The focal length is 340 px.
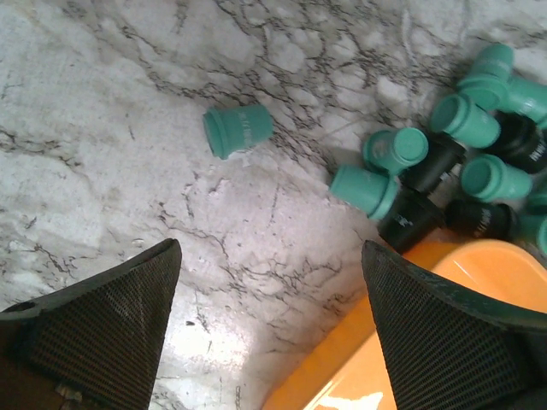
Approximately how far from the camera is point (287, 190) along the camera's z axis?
255mm

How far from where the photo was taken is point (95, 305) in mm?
80

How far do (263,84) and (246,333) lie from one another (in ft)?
0.62

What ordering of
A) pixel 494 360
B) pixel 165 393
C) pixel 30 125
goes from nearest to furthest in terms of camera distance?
pixel 494 360 < pixel 30 125 < pixel 165 393

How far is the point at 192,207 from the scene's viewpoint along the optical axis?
24.7 centimetres

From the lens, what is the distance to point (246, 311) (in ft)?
0.84

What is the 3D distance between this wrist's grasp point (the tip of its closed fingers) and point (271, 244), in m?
0.11

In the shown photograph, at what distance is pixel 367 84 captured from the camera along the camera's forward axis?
10.15 inches

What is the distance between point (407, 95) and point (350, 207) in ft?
0.33

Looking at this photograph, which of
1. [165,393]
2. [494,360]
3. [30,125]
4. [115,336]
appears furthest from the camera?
[165,393]

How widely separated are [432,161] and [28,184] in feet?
0.94

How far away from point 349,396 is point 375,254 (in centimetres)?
19.6

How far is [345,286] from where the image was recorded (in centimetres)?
26.4

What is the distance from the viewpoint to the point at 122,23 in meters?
0.23

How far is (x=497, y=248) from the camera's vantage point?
20.3 cm

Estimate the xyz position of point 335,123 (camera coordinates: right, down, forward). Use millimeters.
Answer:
(48, -64, 256)

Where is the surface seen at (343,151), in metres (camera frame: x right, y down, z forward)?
(0.054, -0.042, 0.258)

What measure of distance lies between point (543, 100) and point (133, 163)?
303 mm

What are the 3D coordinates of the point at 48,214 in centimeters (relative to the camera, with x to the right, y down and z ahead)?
(-16.0, 0.6, 23.6)

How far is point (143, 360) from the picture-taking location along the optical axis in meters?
0.11

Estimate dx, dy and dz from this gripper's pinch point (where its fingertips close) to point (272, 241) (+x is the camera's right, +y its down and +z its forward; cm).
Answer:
(0.5, 0.9, 10.6)

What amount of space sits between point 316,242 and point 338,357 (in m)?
0.08

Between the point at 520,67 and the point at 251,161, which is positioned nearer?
the point at 251,161

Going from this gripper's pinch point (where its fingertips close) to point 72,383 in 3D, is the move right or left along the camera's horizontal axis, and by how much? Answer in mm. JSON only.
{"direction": "left", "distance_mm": 37}

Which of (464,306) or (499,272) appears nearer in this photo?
(464,306)

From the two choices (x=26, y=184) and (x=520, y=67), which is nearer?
(x=26, y=184)

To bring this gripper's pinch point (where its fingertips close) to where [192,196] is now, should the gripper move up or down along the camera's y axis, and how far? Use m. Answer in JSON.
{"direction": "up", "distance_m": 0.025}
